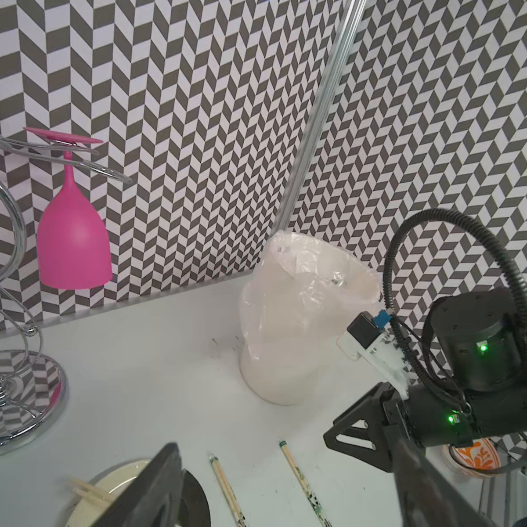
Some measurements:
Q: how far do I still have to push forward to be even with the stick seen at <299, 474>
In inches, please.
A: About 8.6 inches.
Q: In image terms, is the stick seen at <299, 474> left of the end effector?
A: No.
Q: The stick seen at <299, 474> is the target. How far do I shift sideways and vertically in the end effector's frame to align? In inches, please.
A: 1.5 inches right / 14.2 inches down.
